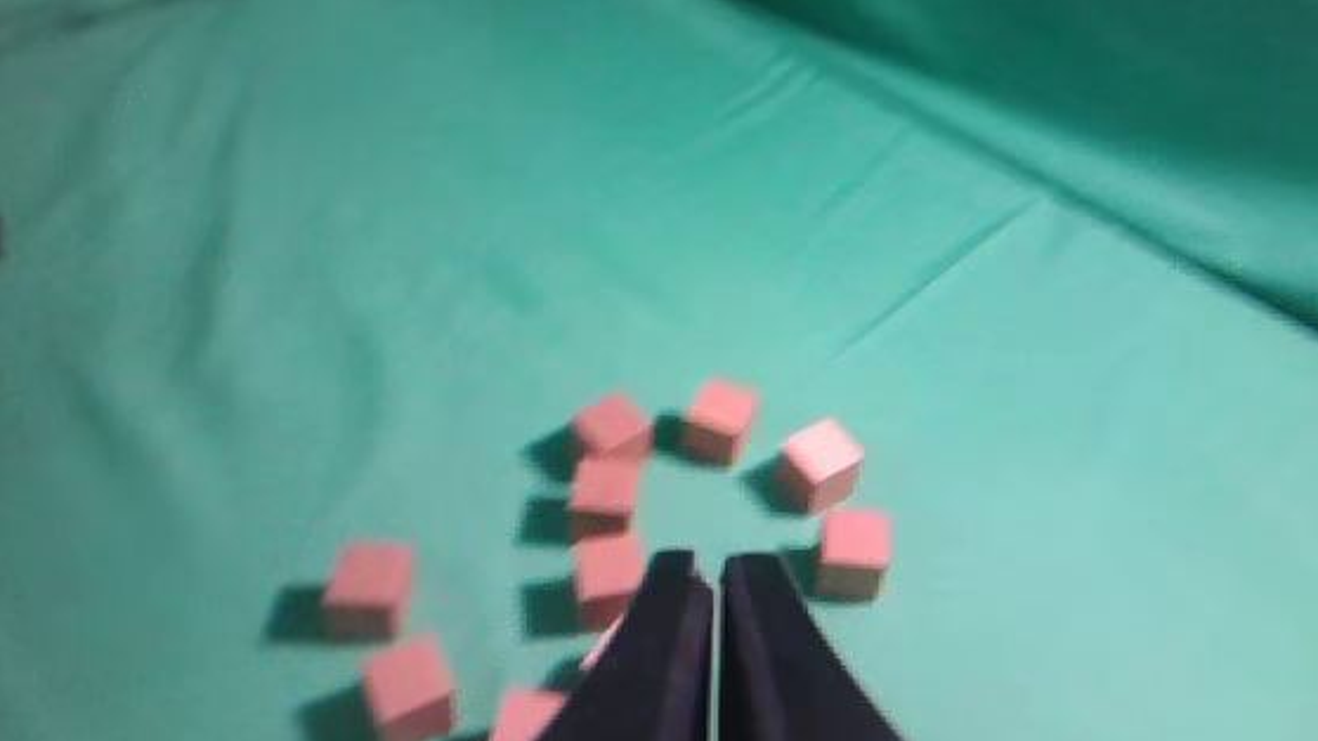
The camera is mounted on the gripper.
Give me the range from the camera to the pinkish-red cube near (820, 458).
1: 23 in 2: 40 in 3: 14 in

1

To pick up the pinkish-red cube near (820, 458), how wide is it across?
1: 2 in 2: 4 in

1

